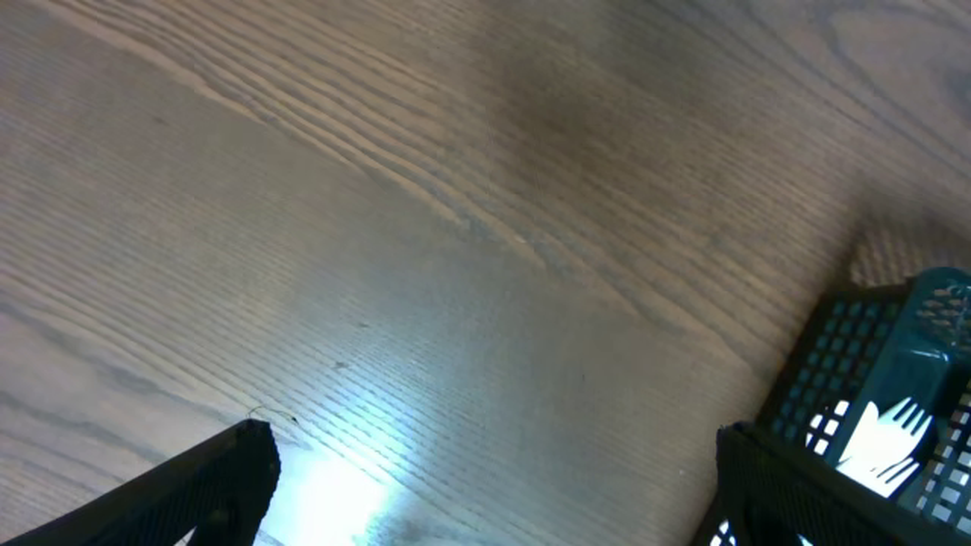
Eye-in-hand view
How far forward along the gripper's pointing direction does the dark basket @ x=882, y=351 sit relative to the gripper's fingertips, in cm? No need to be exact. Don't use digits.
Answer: fifteen centimetres
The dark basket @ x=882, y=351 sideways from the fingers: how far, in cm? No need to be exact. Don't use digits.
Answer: twenty-one centimetres to the right
